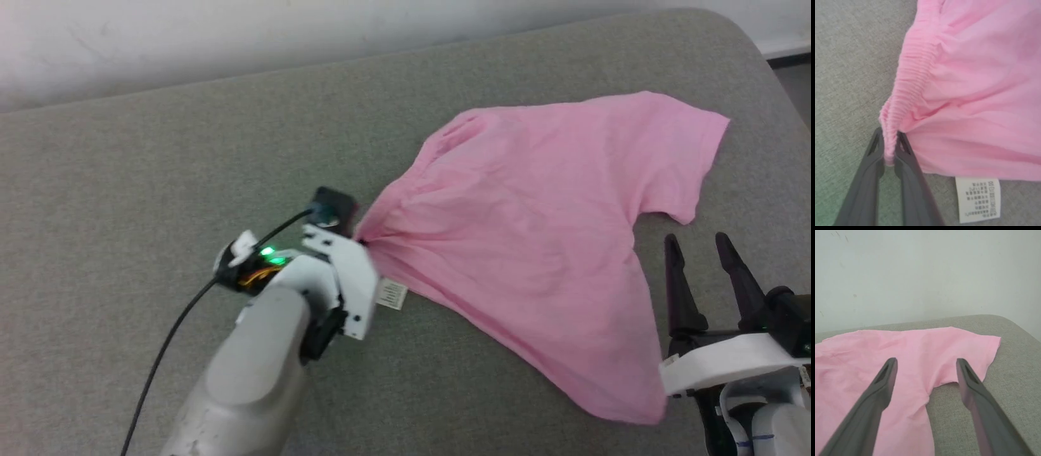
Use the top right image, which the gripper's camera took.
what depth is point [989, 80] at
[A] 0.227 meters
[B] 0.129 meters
[B] 0.129 meters
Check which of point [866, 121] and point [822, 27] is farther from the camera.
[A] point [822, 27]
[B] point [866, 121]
[A] point [822, 27]
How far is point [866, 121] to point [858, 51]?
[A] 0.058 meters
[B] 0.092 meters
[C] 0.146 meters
[A] 0.058 meters
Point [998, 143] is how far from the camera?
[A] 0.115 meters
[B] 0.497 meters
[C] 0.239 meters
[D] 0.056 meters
[A] 0.115 meters
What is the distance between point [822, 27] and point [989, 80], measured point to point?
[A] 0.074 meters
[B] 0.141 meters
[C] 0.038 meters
[B] 0.141 meters
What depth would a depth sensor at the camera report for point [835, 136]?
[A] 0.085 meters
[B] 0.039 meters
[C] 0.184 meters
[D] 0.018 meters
[A] 0.085 meters
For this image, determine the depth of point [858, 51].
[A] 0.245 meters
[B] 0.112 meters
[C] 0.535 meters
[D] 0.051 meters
[B] 0.112 meters
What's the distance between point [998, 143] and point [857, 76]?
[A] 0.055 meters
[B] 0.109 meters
[B] 0.109 meters
